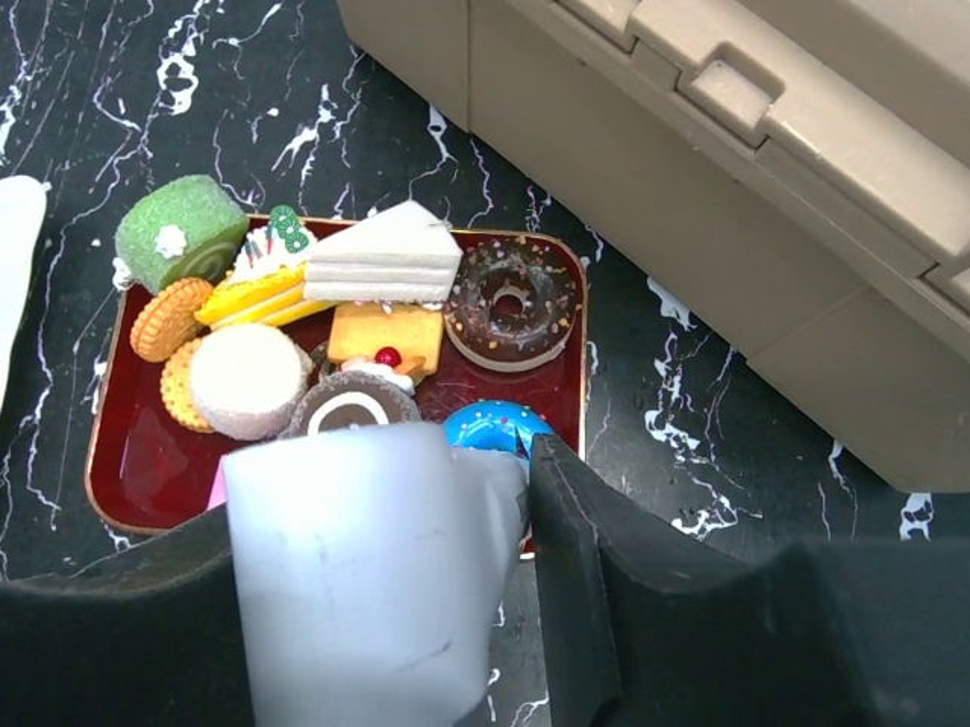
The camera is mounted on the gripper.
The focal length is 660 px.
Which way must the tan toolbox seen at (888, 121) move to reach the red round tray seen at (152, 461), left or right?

left

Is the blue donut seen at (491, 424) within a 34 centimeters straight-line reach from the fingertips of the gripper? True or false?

true

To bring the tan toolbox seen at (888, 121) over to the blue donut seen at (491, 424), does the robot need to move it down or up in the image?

down

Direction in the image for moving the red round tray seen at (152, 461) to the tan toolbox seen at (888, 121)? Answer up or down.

up

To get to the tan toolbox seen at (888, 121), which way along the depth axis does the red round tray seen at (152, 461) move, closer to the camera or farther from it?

closer

